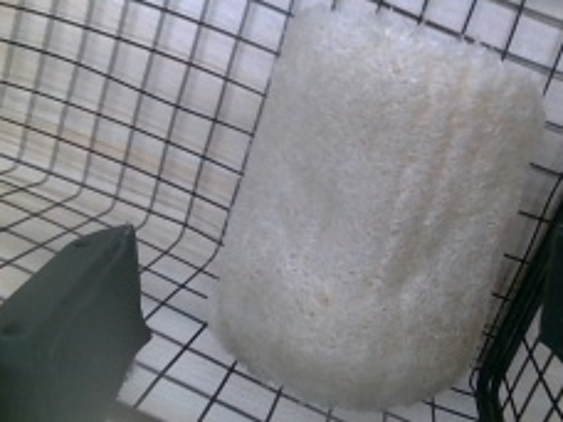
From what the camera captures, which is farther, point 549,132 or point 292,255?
point 549,132

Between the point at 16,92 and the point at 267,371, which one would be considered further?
the point at 16,92

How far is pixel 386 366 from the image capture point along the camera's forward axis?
0.110 m

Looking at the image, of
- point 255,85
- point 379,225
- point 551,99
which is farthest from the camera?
point 255,85

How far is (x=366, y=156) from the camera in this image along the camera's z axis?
0.343ft

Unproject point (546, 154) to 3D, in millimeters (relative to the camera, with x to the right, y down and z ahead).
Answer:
(75, -16, 149)

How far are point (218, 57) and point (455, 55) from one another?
0.291ft

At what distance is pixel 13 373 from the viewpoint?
6.2 cm

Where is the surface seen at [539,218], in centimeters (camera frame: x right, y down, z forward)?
(7.4, 0.2, 15.2)

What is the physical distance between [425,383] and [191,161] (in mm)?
104

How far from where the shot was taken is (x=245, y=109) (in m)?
0.171

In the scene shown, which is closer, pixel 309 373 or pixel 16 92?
pixel 309 373

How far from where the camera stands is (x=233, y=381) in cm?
18.9

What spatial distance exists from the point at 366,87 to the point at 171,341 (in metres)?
0.127

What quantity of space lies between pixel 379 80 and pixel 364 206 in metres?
0.024

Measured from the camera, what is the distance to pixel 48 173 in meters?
0.193

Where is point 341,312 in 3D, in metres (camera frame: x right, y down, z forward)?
(0.012, 0.021, 0.109)

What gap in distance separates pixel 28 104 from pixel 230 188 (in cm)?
8.0

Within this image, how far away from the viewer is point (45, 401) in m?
0.064

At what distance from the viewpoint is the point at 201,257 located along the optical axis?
18.4 cm

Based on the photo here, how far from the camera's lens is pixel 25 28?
0.186 meters

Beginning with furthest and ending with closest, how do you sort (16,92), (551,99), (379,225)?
(16,92), (551,99), (379,225)
